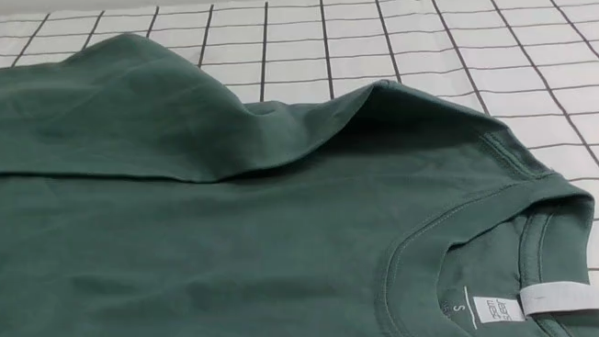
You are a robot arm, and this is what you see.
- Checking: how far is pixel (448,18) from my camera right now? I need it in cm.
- 68.5 cm.
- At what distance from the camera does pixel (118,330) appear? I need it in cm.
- 36.4 cm.
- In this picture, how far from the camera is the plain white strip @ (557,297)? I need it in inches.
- 14.5 in.
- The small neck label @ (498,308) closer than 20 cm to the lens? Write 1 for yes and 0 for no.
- 0
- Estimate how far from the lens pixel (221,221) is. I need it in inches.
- 17.2 in.
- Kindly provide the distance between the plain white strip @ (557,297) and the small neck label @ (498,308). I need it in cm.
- 2.8 cm.
